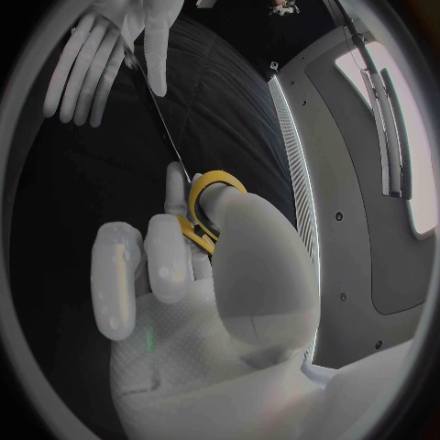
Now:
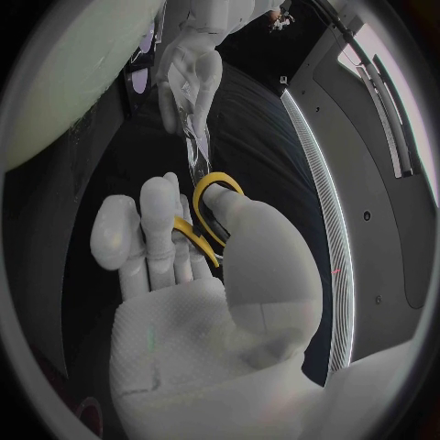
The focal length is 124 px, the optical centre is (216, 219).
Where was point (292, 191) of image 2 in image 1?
[268, 178]
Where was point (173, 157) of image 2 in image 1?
[137, 126]
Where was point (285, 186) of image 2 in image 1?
[260, 172]
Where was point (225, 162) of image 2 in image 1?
[196, 137]
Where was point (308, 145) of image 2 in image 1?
[289, 135]
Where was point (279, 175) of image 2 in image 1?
[255, 160]
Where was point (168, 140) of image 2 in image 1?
[133, 106]
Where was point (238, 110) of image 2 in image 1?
[220, 84]
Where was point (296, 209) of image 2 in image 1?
[269, 197]
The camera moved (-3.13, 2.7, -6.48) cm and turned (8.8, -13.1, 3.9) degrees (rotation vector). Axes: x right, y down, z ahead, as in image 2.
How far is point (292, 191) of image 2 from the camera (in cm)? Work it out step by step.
In image 1: (268, 178)
Lens distortion: too large to triangulate
Estimated depth ~ 94.5 cm
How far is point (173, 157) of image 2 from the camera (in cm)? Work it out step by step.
In image 1: (137, 126)
Lens distortion: too large to triangulate
Estimated depth ~ 57.1 cm
